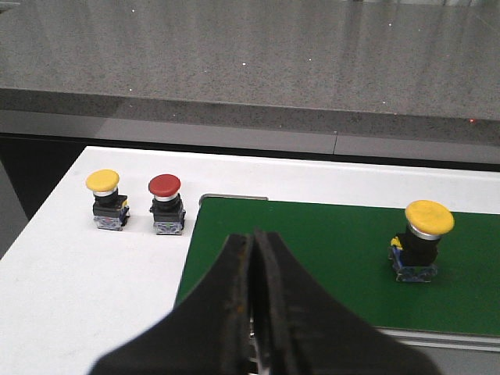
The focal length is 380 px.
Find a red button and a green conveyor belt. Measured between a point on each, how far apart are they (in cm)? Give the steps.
Red button: pixel (164, 185), depth ≈ 46.0 cm
Green conveyor belt: pixel (339, 242), depth ≈ 39.9 cm
Gap across the image ≈ 20.3 cm
Depth gap = 46.0 - 39.9 = 6.1 cm
Straight-line distance = √(gap across the image² + depth gap²) = √(20.3² + 6.1²) = 21.2 cm
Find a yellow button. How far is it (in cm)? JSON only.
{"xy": [430, 216], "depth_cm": 34.5}
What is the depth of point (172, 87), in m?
0.620
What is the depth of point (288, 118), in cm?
59.0
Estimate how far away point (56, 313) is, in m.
0.407
